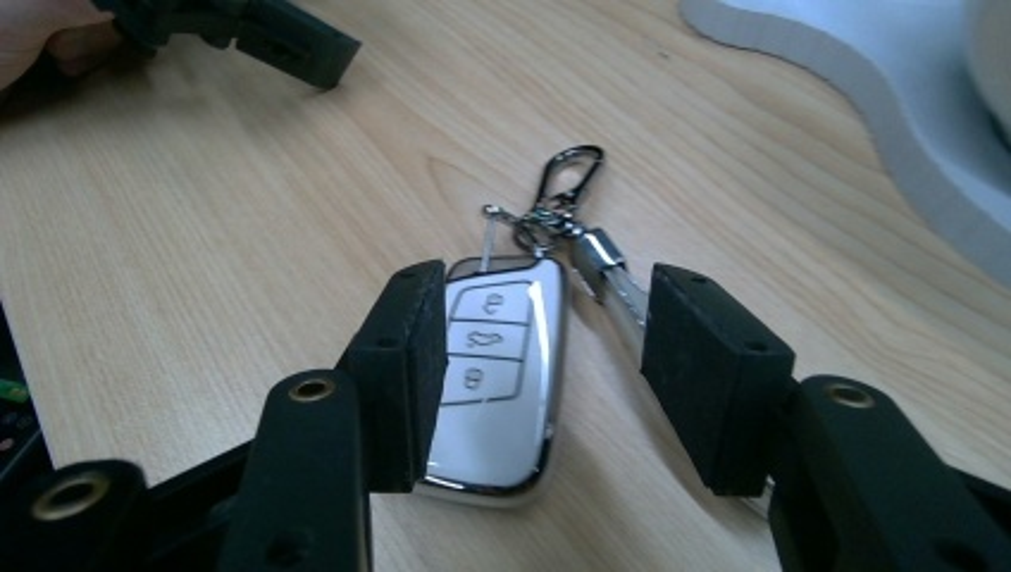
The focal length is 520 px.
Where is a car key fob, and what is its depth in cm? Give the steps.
Location: (506, 299)
Edge pixels: (483, 504), (512, 258)
Size in the image = √((512 − 483)² + (504 − 258)²) = 248 px
Actual size ≈ 6.5 cm
Depth = focal length × actual size / size in the image = 520 × 6.5 / 248 = 13.6 cm
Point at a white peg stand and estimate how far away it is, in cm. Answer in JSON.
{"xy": [883, 46], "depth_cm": 18.8}
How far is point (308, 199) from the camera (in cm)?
18.1
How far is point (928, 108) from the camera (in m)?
0.170
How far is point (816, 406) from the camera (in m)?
0.066
